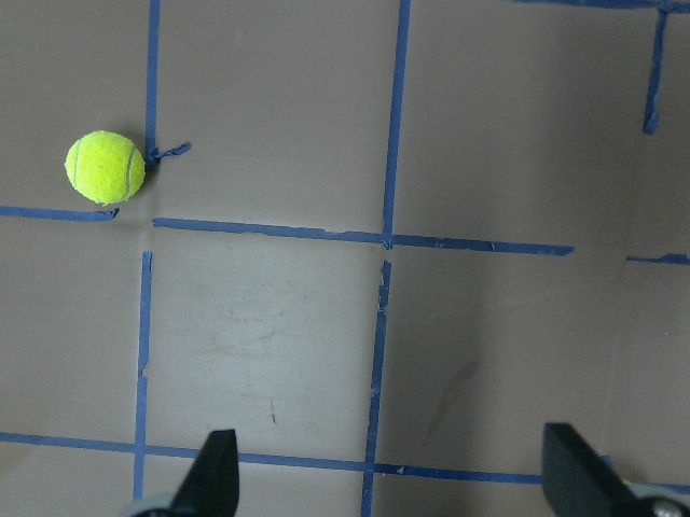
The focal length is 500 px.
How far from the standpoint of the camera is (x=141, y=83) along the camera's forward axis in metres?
0.485

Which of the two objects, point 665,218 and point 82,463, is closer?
point 665,218

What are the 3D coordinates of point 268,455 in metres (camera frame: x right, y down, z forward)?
(-0.084, 0.206, 0.519)

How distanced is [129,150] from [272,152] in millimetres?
129

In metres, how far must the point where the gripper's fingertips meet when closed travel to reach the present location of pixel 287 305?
0.351

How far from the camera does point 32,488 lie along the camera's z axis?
0.528 metres

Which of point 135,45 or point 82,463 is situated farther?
point 82,463

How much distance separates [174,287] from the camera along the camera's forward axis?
1.653ft

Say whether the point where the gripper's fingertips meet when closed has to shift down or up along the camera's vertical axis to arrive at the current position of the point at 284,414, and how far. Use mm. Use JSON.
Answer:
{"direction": "down", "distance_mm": 103}

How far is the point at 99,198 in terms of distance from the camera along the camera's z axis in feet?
1.477

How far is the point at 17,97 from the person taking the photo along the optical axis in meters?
0.489

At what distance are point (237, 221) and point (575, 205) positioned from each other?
0.333 m

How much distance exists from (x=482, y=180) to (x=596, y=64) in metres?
0.153

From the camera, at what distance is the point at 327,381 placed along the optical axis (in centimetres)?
51.0

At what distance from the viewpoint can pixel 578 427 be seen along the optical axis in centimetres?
50.9

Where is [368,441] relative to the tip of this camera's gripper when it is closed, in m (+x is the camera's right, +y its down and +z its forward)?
(0.007, 0.131, 0.355)

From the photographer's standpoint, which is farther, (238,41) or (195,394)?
(195,394)

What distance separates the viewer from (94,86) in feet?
1.595

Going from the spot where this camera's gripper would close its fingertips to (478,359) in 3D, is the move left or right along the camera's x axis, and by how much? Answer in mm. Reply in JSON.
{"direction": "right", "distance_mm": 118}

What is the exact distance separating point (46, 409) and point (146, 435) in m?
0.107

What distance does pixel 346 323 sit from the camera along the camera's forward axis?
1.653 feet

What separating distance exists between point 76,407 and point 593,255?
21.66 inches

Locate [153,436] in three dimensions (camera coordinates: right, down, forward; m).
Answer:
(-0.204, 0.187, 0.519)

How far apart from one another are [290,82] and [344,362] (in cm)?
28.3

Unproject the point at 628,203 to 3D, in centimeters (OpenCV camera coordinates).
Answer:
(27.2, -5.3, 48.7)
